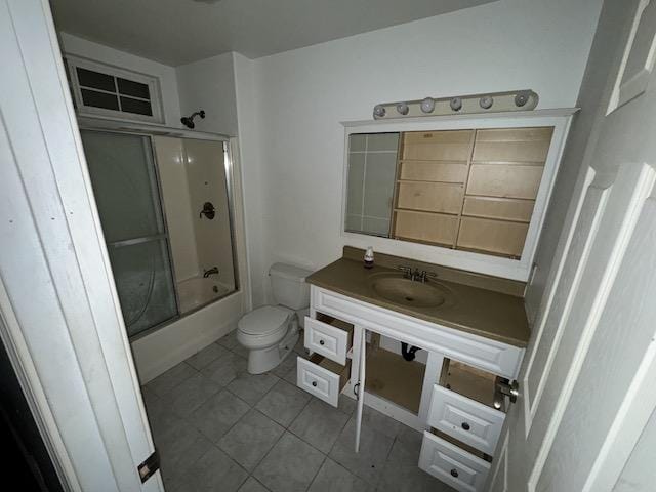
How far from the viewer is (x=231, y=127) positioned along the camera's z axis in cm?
203

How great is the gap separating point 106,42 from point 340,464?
304cm

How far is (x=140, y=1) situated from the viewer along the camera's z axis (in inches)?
52.2

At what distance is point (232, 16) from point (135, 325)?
2.05 meters

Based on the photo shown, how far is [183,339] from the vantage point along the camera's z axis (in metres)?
2.03

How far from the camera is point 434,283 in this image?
60.9 inches

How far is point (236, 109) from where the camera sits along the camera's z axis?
1.96 meters

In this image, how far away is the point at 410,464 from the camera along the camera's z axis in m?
1.35

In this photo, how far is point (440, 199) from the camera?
60.3 inches

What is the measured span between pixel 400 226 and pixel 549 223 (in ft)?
2.46

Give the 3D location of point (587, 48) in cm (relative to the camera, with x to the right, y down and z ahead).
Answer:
(108, -82, 107)

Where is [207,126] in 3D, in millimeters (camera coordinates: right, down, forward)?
(-1016, -1007, 2176)

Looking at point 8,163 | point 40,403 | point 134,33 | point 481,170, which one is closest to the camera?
point 8,163

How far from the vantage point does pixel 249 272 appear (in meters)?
2.38

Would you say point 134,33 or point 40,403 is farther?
point 134,33

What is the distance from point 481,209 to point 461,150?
34 centimetres

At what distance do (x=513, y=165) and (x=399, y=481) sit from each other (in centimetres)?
168

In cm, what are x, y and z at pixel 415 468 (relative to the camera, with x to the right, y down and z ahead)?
(45, 115, 133)

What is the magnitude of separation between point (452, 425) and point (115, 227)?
2.26m

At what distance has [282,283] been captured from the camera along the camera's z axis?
214 cm

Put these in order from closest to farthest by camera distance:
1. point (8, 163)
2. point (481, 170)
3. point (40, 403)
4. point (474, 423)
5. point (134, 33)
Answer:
point (8, 163) < point (40, 403) < point (474, 423) < point (481, 170) < point (134, 33)

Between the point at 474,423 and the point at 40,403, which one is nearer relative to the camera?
the point at 40,403

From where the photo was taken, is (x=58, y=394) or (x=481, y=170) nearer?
(x=58, y=394)
